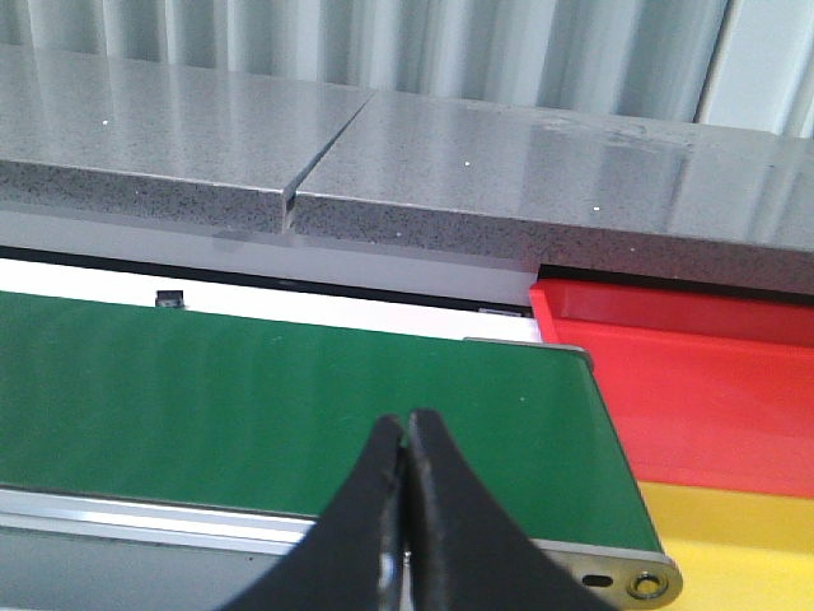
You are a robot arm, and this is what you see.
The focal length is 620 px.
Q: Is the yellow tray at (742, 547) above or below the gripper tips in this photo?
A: below
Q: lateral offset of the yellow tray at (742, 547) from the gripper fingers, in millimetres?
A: right by 177 mm
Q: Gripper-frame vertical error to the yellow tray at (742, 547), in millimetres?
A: down by 176 mm
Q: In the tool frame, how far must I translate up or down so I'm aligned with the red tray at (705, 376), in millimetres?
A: down by 165 mm
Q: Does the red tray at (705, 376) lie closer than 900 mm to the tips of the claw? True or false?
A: true
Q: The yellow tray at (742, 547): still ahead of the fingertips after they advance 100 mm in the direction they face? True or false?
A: true
